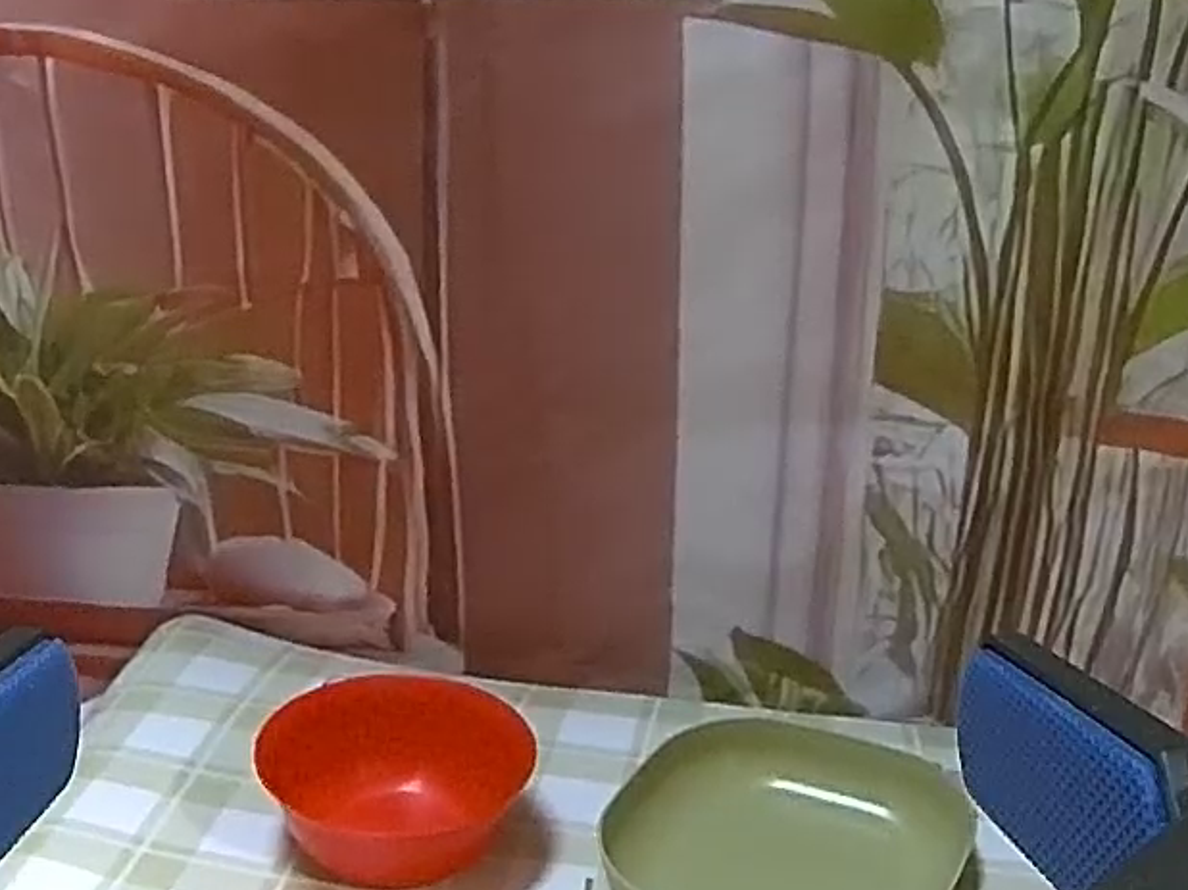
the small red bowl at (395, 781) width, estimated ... 4.4 inches.
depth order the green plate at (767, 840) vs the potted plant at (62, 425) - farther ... The potted plant.
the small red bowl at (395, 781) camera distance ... 23.6 inches.
